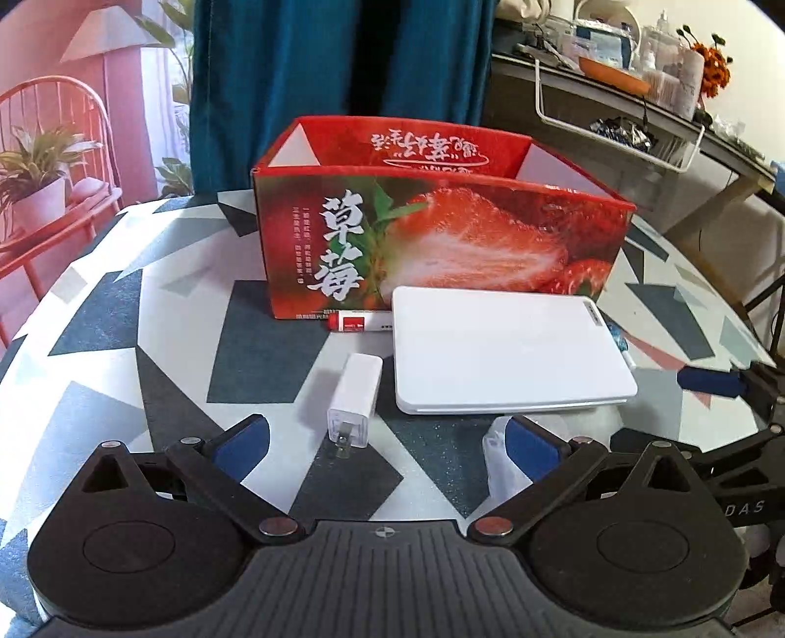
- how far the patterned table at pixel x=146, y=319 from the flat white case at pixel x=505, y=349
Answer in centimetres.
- 30cm
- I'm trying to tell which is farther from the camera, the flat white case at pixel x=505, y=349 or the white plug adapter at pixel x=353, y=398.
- the flat white case
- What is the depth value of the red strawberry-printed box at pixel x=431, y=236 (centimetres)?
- 25cm
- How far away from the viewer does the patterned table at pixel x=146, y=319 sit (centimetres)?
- 28cm
